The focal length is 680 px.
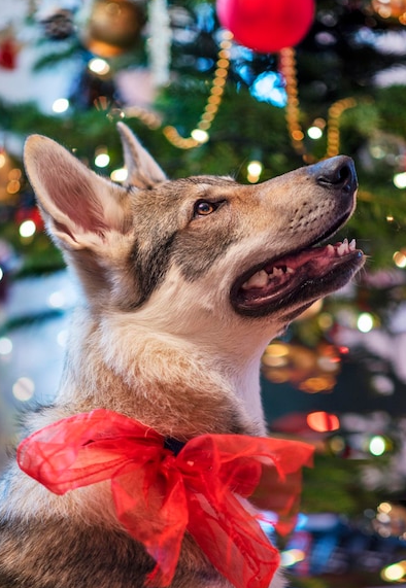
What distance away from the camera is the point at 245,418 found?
1.14 metres

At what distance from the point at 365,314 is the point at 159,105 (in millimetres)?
997

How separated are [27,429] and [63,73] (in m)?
2.96

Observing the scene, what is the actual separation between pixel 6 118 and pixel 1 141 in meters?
0.64

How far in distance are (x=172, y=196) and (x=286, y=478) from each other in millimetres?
540

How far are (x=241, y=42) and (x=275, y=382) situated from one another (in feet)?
4.58

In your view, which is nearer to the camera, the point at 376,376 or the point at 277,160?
the point at 277,160

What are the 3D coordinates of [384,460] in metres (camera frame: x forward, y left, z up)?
(2.26, -0.61, -0.56)

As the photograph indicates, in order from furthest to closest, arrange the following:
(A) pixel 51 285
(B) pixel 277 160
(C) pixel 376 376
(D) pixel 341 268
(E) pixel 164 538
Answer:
1. (A) pixel 51 285
2. (C) pixel 376 376
3. (B) pixel 277 160
4. (D) pixel 341 268
5. (E) pixel 164 538

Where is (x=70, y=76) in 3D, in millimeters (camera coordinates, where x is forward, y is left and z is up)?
(2914, 567, 931)

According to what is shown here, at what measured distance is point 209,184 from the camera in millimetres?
1262

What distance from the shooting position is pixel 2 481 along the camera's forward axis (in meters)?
1.15

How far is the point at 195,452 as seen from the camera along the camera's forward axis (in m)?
1.00

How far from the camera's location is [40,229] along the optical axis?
2.24 meters

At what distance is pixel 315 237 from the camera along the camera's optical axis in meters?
1.09

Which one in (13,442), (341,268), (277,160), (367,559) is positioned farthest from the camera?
(367,559)

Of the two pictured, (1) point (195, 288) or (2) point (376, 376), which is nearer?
(1) point (195, 288)

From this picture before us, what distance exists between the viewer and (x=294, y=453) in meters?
1.06

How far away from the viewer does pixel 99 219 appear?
4.08 ft

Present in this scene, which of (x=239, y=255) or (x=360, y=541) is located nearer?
(x=239, y=255)

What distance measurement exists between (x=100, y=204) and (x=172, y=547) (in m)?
0.63

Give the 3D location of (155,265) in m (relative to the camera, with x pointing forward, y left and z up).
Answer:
(1.19, 0.08, 0.05)

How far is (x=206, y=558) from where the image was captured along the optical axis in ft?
3.25
